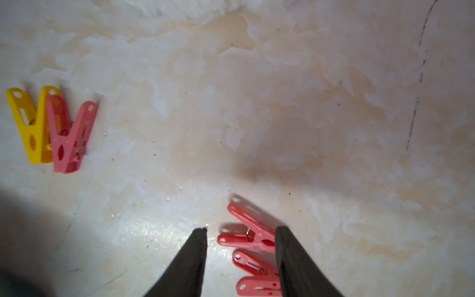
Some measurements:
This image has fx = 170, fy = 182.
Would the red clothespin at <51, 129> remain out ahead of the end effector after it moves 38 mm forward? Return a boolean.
true
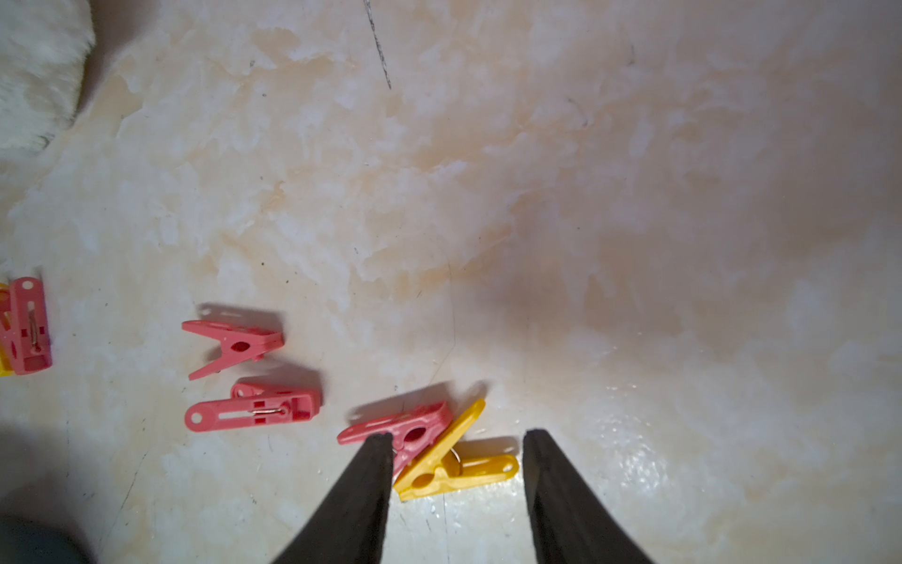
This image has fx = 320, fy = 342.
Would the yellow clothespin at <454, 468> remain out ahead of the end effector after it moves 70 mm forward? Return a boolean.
false
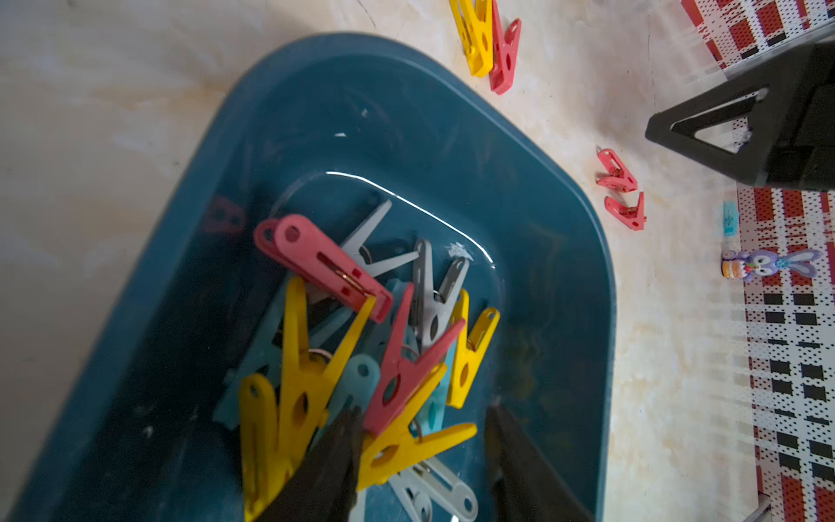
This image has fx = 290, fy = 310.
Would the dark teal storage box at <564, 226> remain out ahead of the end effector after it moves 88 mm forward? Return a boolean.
false
